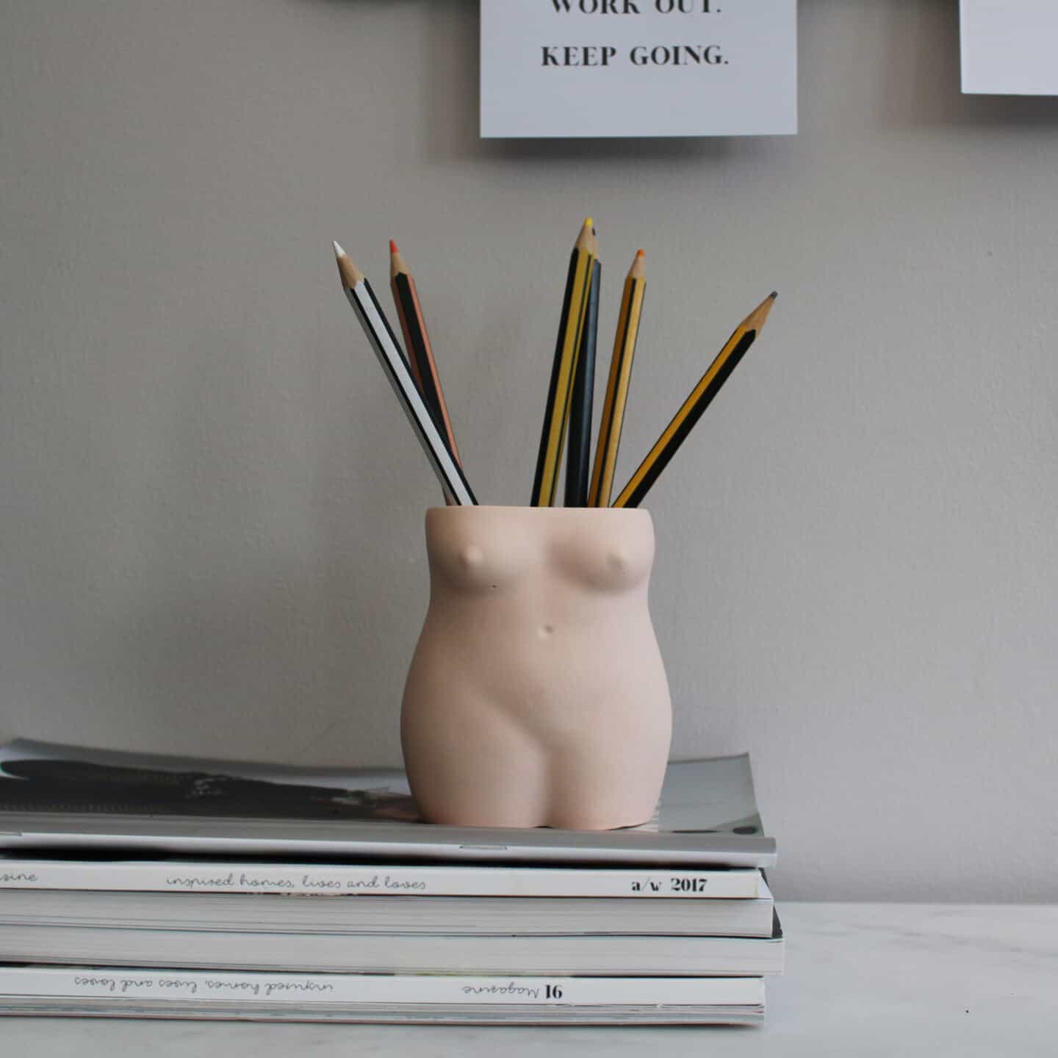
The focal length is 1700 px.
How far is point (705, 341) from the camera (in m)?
0.615
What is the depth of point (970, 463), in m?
0.609
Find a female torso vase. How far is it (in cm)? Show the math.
Location: (538, 672)
Endpoints: (534, 824), (541, 507)
Apparent size = √((541 − 534)² + (824 − 507)²) = 317 px
True size ≈ 9.4 cm
Depth = focal length × true size / apparent size = 1700 × 9.4 / 317 = 50.4 cm
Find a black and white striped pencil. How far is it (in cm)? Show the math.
Location: (402, 380)
Endpoints: (334, 245), (466, 505)
Apparent size = √((466 − 334)² + (505 − 245)²) = 292 px
True size ≈ 8.8 cm
Depth = focal length × true size / apparent size = 1700 × 8.8 / 292 = 51.2 cm
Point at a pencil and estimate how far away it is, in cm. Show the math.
Location: (564, 369)
Endpoints: (541, 505), (589, 217)
Apparent size = √((589 − 541)² + (505 − 217)²) = 292 px
True size ≈ 9.2 cm
Depth = focal length × true size / apparent size = 1700 × 9.2 / 292 = 53.6 cm
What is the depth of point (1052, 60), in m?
0.598
